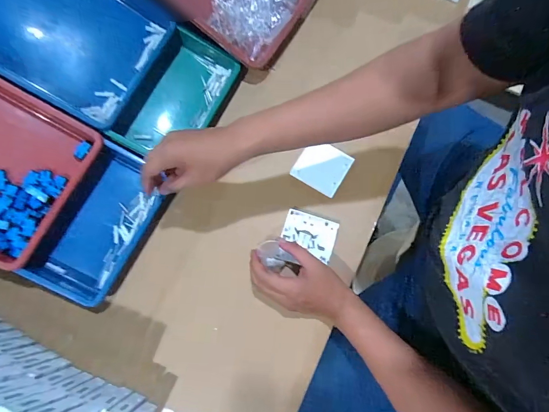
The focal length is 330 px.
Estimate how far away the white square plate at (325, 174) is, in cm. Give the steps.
Edges: (300, 154), (343, 179)
Real span ≈ 9.0 cm
Span in the image = √((343 − 300)² + (179 − 154)²) = 50 px
Distance from the camera = focal length × real span ÷ span in the image = 330 × 9.0 ÷ 50 = 59.4 cm
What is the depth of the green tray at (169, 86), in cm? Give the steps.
Edges: (214, 45), (140, 155)
Real span ≈ 23.9 cm
Span in the image = √((214 − 140)² + (155 − 45)²) = 133 px
Distance from the camera = focal length × real span ÷ span in the image = 330 × 23.9 ÷ 133 = 59.3 cm
